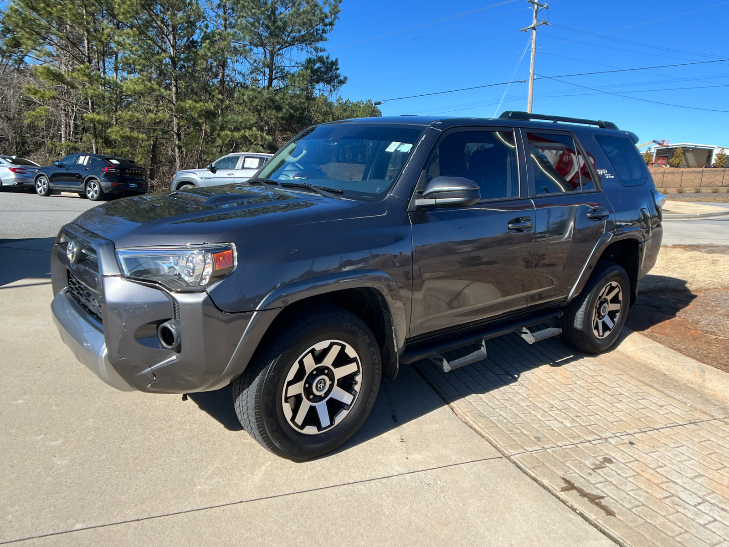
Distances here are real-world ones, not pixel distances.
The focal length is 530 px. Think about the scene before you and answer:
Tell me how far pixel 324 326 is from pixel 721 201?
37265 millimetres

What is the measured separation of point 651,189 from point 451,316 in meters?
3.06

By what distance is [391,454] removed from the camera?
3.17 meters

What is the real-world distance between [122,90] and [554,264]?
85.4ft

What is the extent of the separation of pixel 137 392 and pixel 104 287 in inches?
57.0

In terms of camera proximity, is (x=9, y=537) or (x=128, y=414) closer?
(x=9, y=537)

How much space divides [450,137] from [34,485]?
3.19 meters

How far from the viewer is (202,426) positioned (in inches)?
131

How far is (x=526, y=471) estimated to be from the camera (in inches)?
121

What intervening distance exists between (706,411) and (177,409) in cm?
388

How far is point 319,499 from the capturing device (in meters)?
2.72

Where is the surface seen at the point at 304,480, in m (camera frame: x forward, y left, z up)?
(2.87, 0.33, -1.13)

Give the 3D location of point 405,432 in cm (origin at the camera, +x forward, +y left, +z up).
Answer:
(343, -27, -103)

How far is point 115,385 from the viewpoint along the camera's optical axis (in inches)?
103

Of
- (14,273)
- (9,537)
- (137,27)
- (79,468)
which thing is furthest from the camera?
(137,27)

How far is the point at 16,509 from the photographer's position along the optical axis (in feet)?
8.16

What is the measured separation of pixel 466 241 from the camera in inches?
136

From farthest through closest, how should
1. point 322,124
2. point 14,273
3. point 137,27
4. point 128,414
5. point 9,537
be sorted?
point 137,27, point 14,273, point 322,124, point 128,414, point 9,537

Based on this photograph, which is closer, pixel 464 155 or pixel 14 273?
pixel 464 155

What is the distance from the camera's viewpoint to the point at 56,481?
8.88 ft

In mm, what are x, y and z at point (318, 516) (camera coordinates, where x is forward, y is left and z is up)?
(2592, 225, -1194)

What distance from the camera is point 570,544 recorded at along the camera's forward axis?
2506 mm
